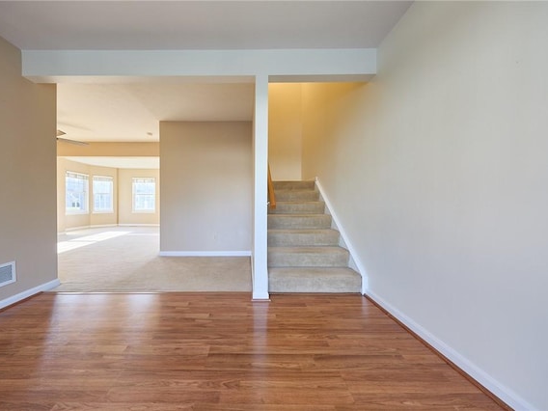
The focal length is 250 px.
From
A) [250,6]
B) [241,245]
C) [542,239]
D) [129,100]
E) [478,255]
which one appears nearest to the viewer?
[542,239]

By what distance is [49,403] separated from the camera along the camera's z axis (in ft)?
3.99

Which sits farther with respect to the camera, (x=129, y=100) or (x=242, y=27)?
(x=129, y=100)

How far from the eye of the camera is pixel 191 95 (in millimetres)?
3505

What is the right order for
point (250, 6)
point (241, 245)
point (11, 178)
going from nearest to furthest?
point (250, 6)
point (11, 178)
point (241, 245)

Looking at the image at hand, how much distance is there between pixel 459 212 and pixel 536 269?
1.51 feet

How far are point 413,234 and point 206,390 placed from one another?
5.57 ft

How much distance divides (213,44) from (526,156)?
8.11 ft

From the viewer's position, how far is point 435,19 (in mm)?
1711

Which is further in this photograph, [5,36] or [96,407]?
[5,36]

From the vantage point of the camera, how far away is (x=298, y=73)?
2.51m

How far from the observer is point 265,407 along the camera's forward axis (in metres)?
1.22

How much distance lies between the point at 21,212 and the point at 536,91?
12.9ft

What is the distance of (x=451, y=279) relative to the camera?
61.8 inches

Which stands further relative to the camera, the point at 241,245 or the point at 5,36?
the point at 241,245

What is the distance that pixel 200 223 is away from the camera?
4756 millimetres

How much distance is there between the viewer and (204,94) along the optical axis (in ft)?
11.3

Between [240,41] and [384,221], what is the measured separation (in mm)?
2128

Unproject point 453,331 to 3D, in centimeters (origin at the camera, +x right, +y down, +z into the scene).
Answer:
(109, 77, 156)

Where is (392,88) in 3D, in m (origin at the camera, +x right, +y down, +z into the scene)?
(1.03, -1.02, 2.22)

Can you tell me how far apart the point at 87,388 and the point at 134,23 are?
2587 millimetres

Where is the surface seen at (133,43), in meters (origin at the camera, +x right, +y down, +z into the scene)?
(-1.32, -1.52, 2.34)

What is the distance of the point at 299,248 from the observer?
322 centimetres
